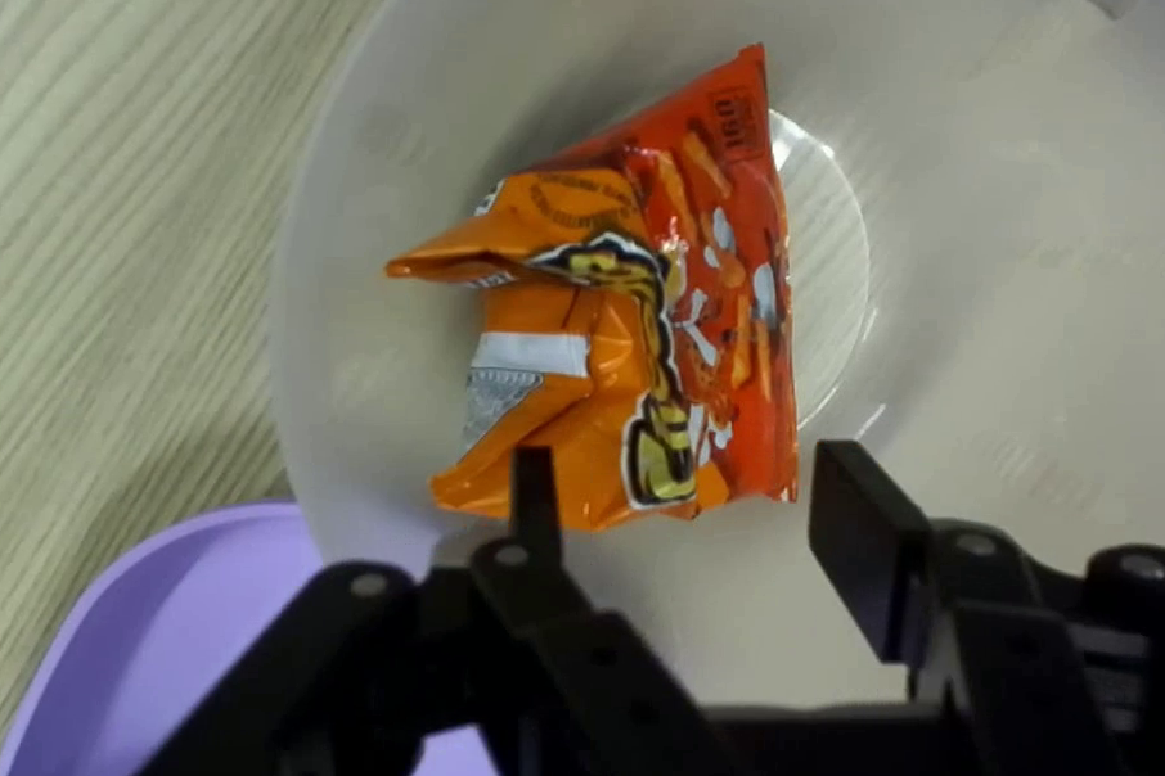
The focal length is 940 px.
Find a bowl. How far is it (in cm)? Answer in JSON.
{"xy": [1074, 335], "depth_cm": 24.0}
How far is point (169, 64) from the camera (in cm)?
23.4
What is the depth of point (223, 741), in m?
0.090
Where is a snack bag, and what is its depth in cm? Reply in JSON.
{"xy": [630, 323], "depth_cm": 20.8}
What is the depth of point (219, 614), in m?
0.268
